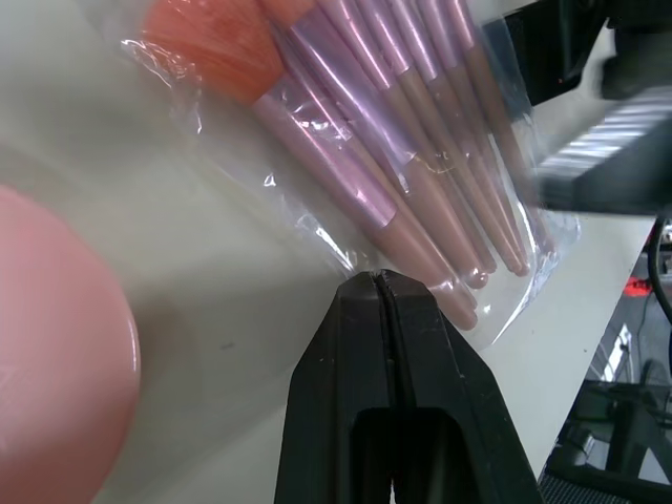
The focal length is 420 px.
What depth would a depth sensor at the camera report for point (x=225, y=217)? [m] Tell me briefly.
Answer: Depth: 0.084 m.
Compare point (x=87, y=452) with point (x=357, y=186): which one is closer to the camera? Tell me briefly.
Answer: Going with point (x=87, y=452).
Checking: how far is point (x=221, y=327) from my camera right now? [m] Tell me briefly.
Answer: Maybe 0.083 m.
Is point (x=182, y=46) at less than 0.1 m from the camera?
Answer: yes
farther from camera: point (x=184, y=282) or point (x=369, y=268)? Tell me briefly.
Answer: Point (x=369, y=268) is deeper.
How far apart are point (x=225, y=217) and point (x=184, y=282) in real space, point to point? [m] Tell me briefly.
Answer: ~0.015 m
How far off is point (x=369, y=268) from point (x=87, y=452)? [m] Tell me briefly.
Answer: Just about 0.066 m.
